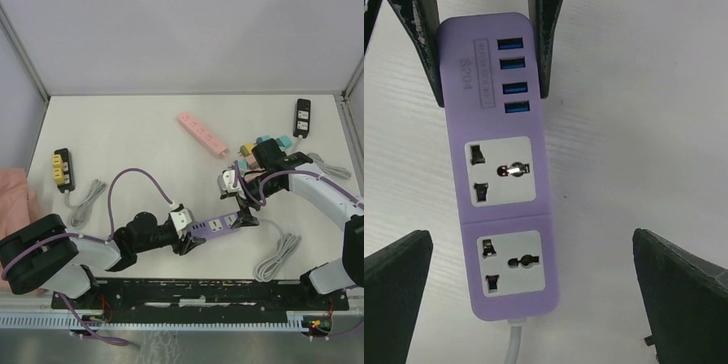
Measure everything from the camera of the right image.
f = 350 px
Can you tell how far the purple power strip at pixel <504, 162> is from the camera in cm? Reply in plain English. Approximately 17.9 cm.
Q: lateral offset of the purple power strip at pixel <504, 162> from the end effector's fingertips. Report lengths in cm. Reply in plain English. Probably 1.3 cm to the left.
